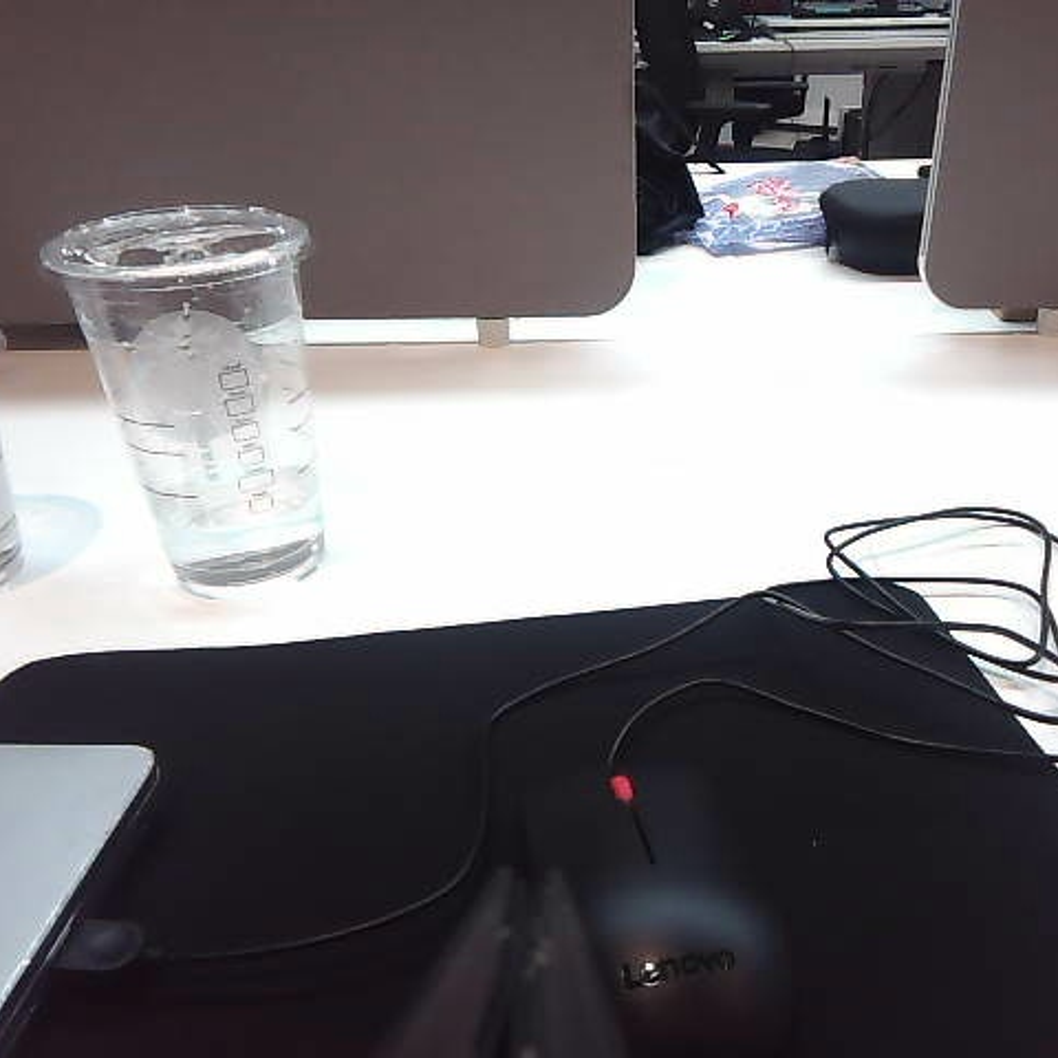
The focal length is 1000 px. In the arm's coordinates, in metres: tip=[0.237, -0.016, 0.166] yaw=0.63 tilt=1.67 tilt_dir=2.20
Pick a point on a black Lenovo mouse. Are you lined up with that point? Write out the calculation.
Black Lenovo mouse: pixel (673, 935)
Spot straight below the gripper: below the picture
Offset right in the picture ≈ 0.018 m
Offset up in the picture ≈ 0.104 m
Picture right, in the arm's axes = (cos(yaw), sin(yaw)) = (cos(0.63), sin(0.63)) = (0.808, 0.589)
Picture up, in the arm's axes = (-sin(yaw), cos(yaw)) = (-0.589, 0.808)
Move = offset right · picture right + offset up · picture up = 0.018 · (0.808, 0.589) + 0.104 · (-0.589, 0.808) = (-0.047, 0.095) m
Target = tip + move = (0.237, -0.016) + (-0.047, 0.095) = (0.190, 0.079) m
Length of the move = √((-0.047)² + 0.095²) = 0.106 m
Lined up (within 0.02 m)? 0.106 ≥ 0.02, so no
